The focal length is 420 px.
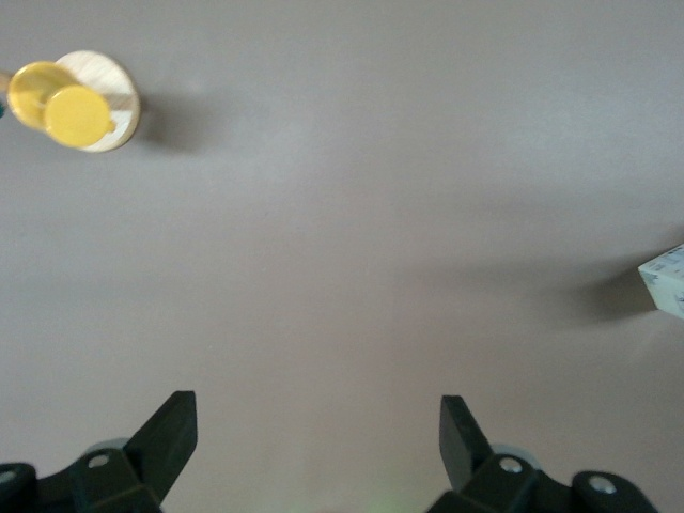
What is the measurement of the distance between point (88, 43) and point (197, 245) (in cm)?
30.4

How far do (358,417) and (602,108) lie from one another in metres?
0.560

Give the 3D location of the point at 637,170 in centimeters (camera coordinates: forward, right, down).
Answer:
(55.2, 39.3, -12.2)

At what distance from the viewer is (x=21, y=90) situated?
0.426m

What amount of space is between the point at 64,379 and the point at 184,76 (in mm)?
515

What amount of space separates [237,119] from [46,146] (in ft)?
0.928

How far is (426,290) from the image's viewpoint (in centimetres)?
60.3

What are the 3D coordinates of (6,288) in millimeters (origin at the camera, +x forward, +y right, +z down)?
(636, -524, 42)

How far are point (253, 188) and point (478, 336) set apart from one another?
1.284 ft

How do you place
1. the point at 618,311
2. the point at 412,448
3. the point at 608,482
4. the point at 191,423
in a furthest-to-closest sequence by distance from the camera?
1. the point at 412,448
2. the point at 618,311
3. the point at 191,423
4. the point at 608,482

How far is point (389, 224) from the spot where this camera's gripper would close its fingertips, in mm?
442

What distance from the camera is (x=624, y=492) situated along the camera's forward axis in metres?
0.094

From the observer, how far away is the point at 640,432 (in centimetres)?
63.4

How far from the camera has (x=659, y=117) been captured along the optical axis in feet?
1.759

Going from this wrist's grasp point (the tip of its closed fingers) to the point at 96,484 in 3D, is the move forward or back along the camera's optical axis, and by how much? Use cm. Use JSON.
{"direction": "back", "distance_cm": 6.9}

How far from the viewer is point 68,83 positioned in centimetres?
43.3

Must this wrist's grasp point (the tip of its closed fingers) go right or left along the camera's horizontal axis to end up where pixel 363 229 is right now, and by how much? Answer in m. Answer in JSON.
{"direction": "right", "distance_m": 0.037}

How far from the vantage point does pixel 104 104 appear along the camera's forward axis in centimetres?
44.2

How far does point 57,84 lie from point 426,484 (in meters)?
0.743

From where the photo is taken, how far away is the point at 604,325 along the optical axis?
1.971 ft

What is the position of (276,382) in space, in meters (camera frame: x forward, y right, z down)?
(0.648, -0.108, 0.189)

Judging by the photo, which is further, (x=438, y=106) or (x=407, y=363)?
(x=407, y=363)

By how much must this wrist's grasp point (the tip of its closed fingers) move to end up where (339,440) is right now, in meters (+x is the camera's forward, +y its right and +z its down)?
(0.501, 0.001, 0.227)

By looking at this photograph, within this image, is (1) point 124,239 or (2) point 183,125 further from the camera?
(1) point 124,239

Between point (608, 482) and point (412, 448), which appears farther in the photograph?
point (412, 448)

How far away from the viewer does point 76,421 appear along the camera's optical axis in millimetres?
683

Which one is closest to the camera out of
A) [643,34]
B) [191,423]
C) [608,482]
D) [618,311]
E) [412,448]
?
[608,482]
